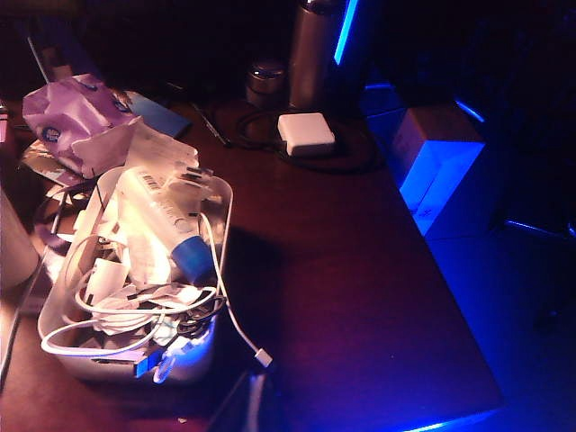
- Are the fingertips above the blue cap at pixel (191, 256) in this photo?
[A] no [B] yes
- A
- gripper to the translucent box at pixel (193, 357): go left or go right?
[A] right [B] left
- B
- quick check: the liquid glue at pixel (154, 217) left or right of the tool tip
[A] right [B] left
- B
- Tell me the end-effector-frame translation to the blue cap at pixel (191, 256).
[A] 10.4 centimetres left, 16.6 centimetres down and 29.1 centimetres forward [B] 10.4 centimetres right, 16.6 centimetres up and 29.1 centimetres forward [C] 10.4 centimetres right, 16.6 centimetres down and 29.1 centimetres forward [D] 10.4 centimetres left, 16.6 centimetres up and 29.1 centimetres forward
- A
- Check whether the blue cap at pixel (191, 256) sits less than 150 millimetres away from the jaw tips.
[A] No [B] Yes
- A
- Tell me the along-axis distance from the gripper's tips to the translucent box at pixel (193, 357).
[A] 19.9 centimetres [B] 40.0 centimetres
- A
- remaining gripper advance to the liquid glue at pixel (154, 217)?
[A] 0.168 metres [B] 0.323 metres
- B
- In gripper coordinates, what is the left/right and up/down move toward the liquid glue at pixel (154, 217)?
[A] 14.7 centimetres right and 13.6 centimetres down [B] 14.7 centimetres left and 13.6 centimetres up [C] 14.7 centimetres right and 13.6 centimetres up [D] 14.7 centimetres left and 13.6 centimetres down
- D
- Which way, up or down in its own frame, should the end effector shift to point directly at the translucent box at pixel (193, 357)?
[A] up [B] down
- B
